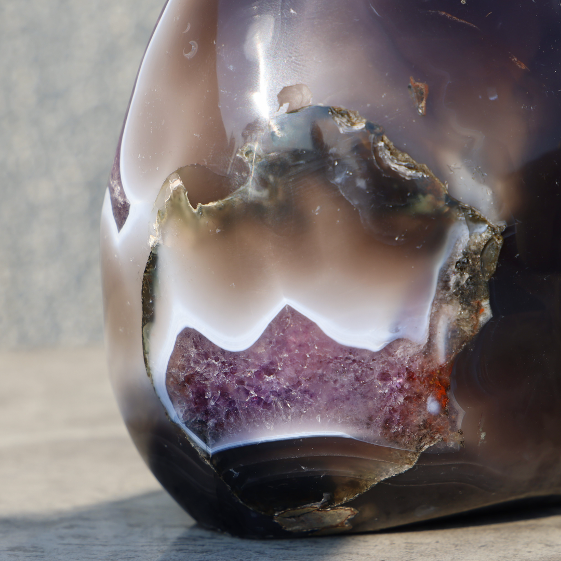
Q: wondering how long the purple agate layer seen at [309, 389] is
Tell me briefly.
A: Around 3.6 cm, longest side.
